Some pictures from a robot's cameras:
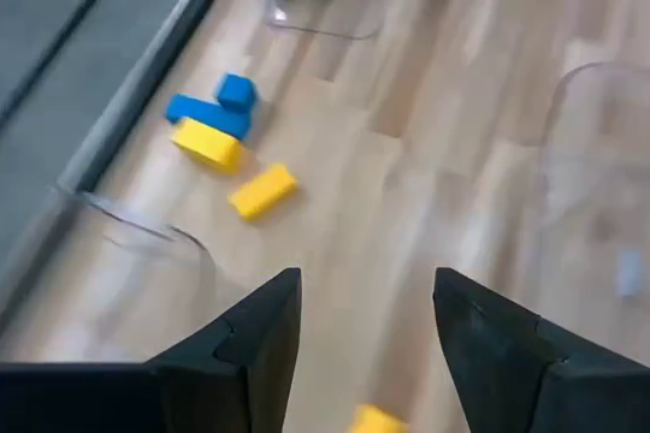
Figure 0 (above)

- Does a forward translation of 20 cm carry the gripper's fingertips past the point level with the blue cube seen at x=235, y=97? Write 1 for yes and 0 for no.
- 0
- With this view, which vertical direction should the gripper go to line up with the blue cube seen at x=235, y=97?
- up
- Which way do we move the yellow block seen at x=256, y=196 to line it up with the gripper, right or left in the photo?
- right
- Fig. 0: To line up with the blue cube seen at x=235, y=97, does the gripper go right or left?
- left
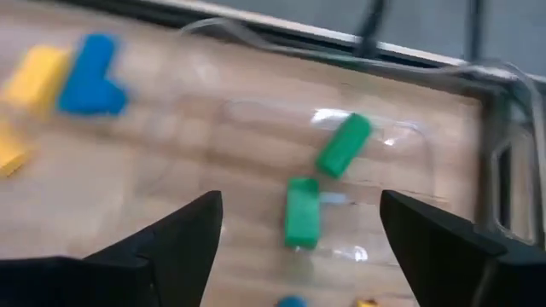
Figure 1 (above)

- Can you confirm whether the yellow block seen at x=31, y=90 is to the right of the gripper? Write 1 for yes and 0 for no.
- 0
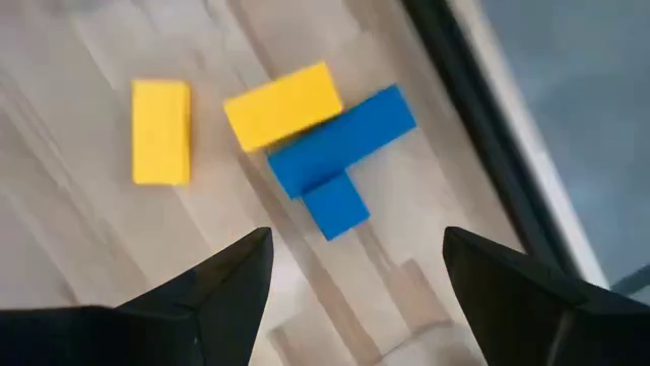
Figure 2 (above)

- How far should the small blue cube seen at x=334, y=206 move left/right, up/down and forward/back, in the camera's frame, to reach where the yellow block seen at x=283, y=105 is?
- left 2.9 cm, up 5.7 cm, back 0.8 cm
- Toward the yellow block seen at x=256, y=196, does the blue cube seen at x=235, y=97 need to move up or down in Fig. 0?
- down
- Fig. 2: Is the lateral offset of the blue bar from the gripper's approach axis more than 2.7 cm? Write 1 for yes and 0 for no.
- 0
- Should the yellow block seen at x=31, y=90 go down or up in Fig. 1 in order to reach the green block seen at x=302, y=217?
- down
